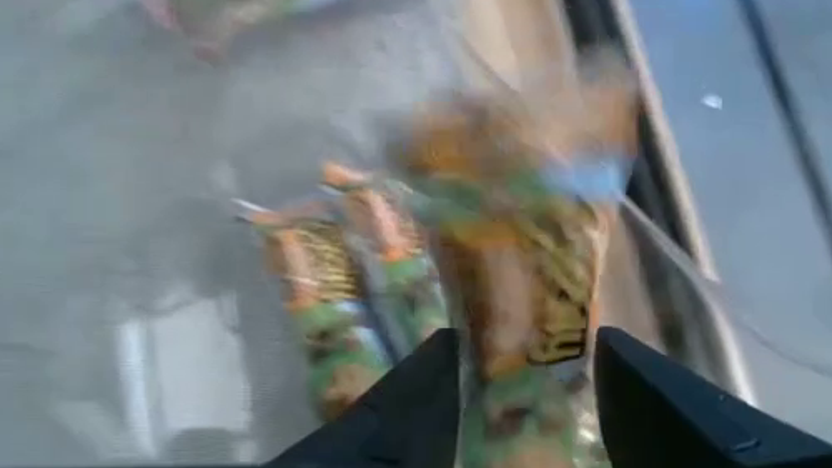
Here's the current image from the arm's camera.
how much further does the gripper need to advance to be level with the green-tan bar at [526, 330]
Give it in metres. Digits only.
0.016

